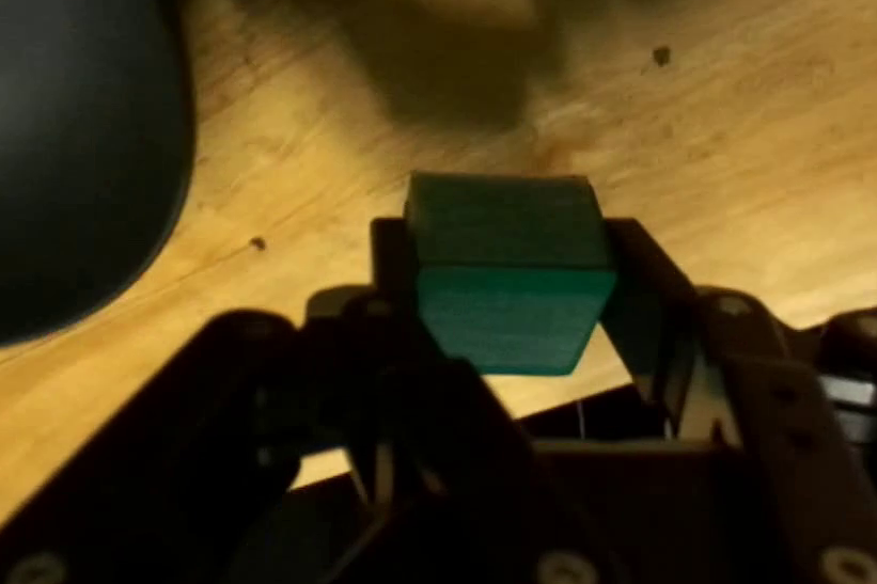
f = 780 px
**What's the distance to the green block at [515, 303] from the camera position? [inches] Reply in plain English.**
The range from the camera to the green block at [515, 303] is 6.0 in.

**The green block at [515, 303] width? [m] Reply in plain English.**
The physical width of the green block at [515, 303] comes out to 0.039 m.

